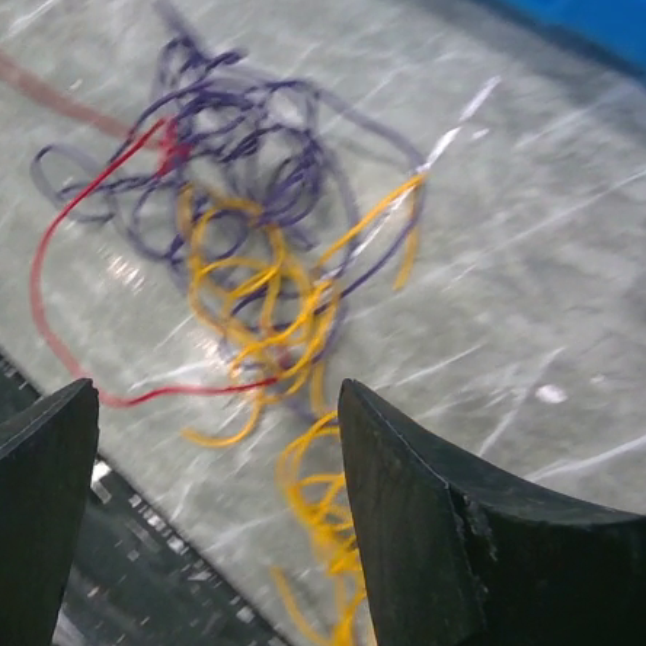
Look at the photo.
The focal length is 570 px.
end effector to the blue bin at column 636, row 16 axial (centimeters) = 8.5
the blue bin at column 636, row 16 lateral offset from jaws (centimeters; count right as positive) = +11.5
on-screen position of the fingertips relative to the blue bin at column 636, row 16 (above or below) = below
